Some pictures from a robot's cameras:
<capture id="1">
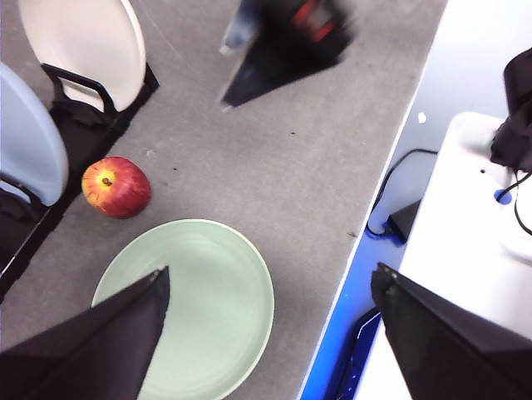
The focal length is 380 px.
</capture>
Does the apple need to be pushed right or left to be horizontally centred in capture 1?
right

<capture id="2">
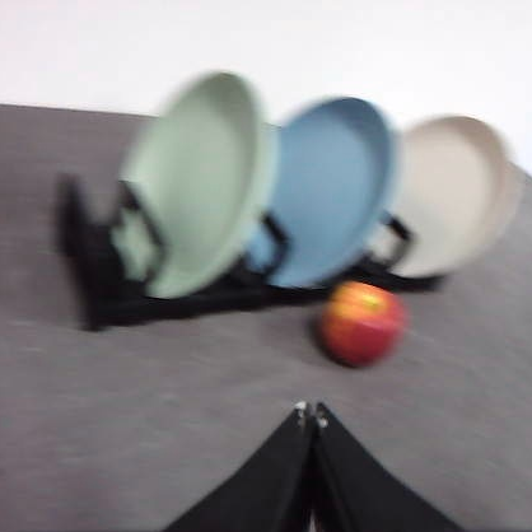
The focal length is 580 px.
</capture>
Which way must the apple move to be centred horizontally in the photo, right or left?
left

